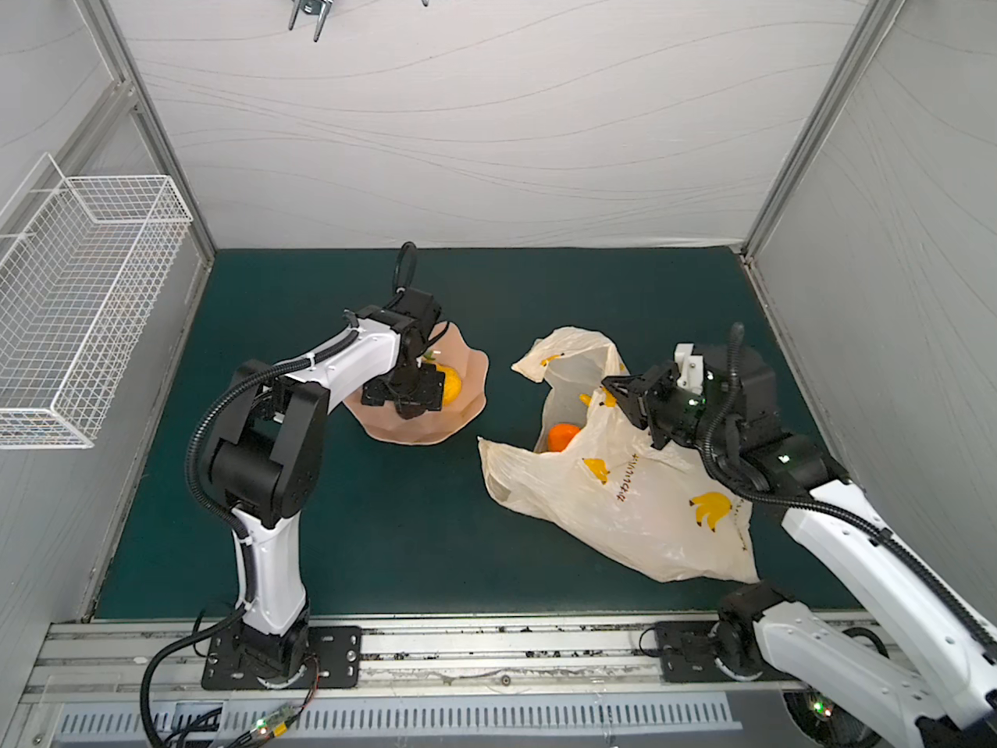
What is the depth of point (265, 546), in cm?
55.6
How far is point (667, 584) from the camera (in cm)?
78.2
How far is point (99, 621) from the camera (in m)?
0.797
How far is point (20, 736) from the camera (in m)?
0.706
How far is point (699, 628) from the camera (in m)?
0.770
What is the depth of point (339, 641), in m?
0.760
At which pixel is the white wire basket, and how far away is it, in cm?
(16, 347), 68.6 cm
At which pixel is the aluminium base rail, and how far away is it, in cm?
(74, 658), 76.2 cm
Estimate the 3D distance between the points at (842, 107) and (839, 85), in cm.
4.8
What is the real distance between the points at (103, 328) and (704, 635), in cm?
84.3
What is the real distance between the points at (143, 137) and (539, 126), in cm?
71.1
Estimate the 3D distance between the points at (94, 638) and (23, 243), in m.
0.537
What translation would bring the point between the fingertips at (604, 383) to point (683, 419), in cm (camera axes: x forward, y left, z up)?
-12.5, -6.0, -2.4
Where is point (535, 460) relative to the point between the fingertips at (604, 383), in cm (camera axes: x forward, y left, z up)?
-5.6, 10.2, -9.0
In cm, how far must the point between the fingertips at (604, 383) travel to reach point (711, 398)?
18.9
